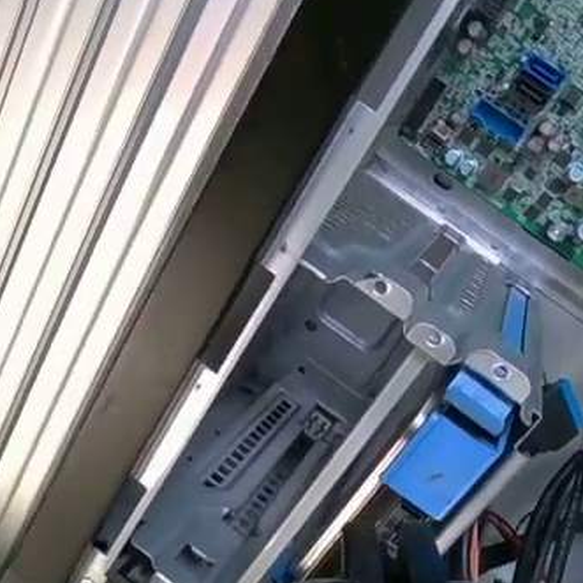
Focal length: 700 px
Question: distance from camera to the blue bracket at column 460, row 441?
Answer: 7.2 in

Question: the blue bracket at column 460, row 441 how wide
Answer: 0.8 in

